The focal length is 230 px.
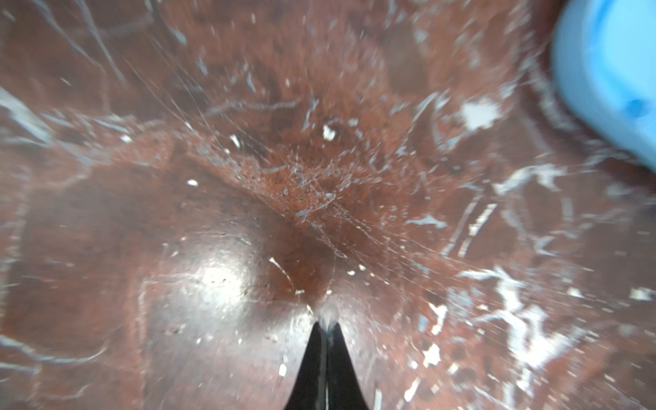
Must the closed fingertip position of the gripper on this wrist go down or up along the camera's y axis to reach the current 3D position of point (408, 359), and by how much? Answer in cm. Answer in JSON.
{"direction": "down", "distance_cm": 3.0}

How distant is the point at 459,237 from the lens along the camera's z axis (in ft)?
0.406

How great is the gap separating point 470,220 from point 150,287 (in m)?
0.162

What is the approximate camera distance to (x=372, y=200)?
0.115m

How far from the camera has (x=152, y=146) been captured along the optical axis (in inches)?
3.91

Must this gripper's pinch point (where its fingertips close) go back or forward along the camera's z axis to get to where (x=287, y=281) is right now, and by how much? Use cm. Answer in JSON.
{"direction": "forward", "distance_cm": 2.0}

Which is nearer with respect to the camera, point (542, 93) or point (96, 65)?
point (96, 65)

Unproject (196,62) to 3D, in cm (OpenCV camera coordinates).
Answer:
(-5.6, -5.6, 9.8)

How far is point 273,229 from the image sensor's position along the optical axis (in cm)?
11.0

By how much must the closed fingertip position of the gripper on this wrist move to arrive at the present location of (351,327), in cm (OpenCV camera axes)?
(1.4, 1.0, 2.7)

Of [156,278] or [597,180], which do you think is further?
[597,180]

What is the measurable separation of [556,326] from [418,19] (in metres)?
0.182

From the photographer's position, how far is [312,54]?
0.104 metres

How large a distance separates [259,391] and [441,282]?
0.361 ft

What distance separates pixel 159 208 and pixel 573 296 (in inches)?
9.14

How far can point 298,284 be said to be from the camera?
0.115 meters

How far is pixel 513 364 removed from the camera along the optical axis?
0.455 feet

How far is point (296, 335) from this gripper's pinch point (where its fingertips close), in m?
0.030

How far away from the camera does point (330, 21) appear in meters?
0.103

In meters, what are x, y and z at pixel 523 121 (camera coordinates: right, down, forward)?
(0.104, -0.041, 0.121)

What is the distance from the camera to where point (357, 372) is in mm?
125

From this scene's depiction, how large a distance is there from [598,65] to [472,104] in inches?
2.12

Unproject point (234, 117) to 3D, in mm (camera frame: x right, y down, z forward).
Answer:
(-41, -36, 102)

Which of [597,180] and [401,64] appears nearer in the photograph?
[401,64]
